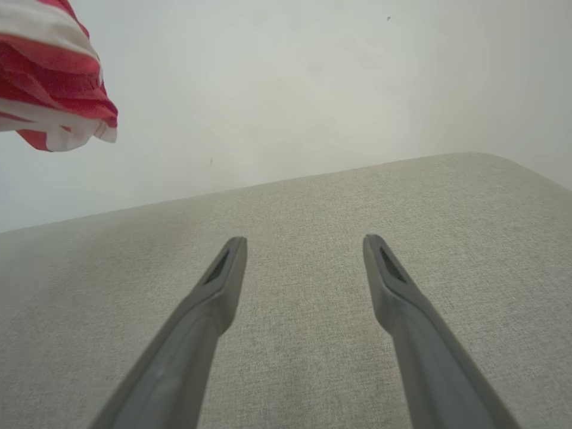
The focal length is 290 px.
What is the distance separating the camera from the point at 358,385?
161 mm

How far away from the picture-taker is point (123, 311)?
252 mm

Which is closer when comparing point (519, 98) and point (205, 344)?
point (205, 344)

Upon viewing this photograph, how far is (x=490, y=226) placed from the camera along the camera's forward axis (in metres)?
0.259

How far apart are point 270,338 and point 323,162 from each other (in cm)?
47.5

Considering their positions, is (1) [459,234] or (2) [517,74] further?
(2) [517,74]

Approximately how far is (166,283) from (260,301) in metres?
0.097

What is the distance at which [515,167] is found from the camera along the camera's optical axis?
36.9 cm

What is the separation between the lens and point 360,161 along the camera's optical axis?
2.034 feet

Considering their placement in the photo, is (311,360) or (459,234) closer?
(311,360)

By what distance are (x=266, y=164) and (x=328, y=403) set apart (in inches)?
20.50

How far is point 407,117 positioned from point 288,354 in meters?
0.542

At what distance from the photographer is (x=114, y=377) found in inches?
7.90

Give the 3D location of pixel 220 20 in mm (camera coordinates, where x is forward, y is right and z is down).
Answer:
(519, -109, -324)

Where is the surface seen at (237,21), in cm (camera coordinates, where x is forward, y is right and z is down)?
(51.9, -8.0, -32.3)

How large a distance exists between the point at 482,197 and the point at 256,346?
0.939 ft

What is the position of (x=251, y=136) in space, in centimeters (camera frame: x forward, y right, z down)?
(60.3, -6.7, -15.4)

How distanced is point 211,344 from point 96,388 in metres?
0.182

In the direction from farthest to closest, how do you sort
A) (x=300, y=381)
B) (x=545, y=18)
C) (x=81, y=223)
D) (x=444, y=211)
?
(x=545, y=18) > (x=81, y=223) > (x=444, y=211) > (x=300, y=381)

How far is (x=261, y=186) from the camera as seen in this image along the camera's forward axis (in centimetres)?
44.8

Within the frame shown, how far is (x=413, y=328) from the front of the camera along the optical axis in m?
0.070

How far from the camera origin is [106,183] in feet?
2.130

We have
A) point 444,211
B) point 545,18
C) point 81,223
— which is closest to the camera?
point 444,211
